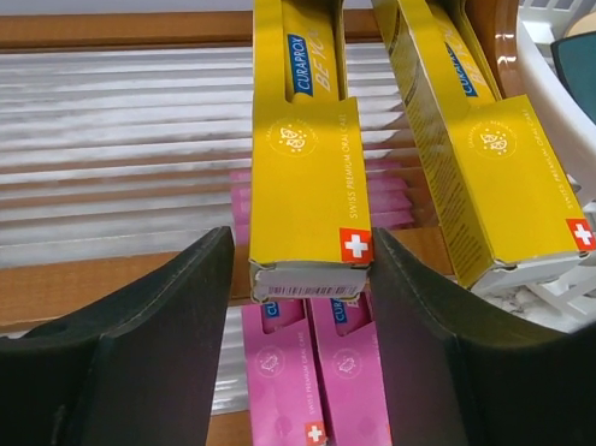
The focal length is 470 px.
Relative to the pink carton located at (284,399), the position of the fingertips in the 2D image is higher.
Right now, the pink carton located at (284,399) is 5 inches from the gripper tips.
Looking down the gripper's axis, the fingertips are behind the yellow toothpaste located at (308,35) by 3 inches.
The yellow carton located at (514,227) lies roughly 3 inches from the fingertips.
